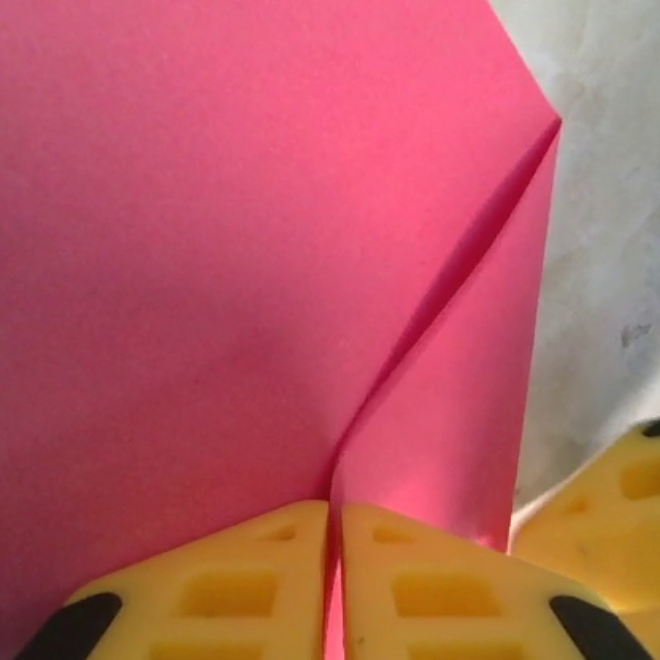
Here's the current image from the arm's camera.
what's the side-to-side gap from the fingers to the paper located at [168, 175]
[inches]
left by 0.7
